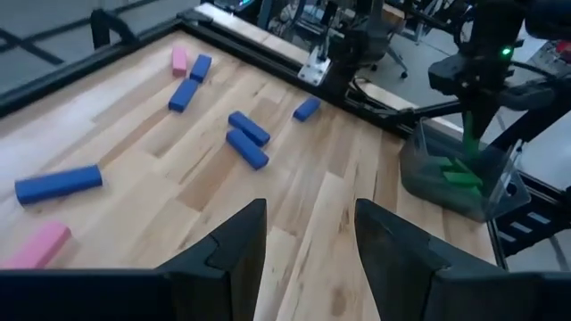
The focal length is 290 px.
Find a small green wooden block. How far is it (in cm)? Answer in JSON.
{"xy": [460, 178], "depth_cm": 51.7}
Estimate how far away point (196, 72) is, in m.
0.531
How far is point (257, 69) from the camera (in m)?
0.636
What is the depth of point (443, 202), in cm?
51.7
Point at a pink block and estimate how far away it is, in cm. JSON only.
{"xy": [42, 246], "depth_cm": 27.1}
